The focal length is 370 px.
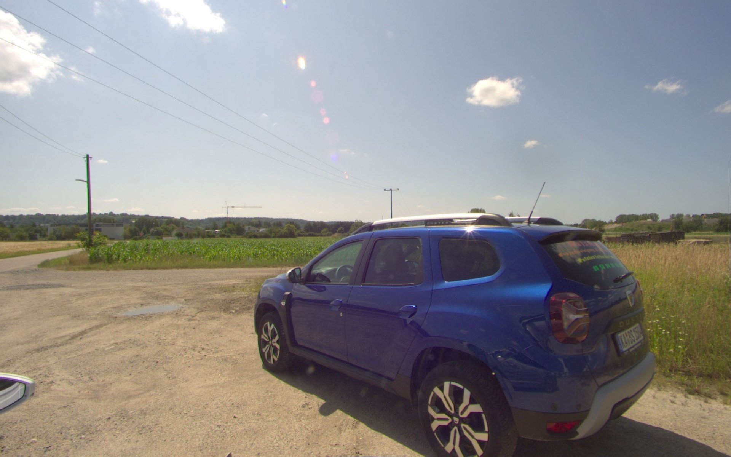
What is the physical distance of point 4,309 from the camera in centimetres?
796

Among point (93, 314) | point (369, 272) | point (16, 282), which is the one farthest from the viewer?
point (16, 282)

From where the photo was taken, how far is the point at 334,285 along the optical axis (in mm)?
3599

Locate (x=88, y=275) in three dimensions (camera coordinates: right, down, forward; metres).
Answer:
(-10.69, 1.48, 14.38)

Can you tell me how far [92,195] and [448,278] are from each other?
38.8 m

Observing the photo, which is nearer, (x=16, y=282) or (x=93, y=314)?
(x=93, y=314)

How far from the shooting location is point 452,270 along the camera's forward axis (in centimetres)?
260

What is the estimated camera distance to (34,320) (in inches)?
271

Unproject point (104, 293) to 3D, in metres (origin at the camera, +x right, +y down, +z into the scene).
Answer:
(-7.06, 1.49, 10.11)

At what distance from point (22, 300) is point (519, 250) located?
37.4 feet

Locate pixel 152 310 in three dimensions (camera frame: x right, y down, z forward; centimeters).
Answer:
(-462, 156, 807)

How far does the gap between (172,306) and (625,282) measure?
8.55 metres

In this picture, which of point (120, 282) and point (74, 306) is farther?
point (120, 282)

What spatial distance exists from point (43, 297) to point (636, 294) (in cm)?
1215

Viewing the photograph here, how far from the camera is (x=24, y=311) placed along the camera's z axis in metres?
7.75

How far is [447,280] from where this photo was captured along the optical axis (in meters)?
2.75

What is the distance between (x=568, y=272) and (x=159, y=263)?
18.9m

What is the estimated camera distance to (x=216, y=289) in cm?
1077

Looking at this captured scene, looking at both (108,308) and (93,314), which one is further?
(108,308)

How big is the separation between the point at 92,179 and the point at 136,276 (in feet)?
81.9

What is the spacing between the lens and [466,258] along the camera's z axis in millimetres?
2691

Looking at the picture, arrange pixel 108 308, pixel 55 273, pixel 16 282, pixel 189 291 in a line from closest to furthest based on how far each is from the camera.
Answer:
pixel 108 308 → pixel 189 291 → pixel 16 282 → pixel 55 273

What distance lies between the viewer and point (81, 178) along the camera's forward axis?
3216 cm
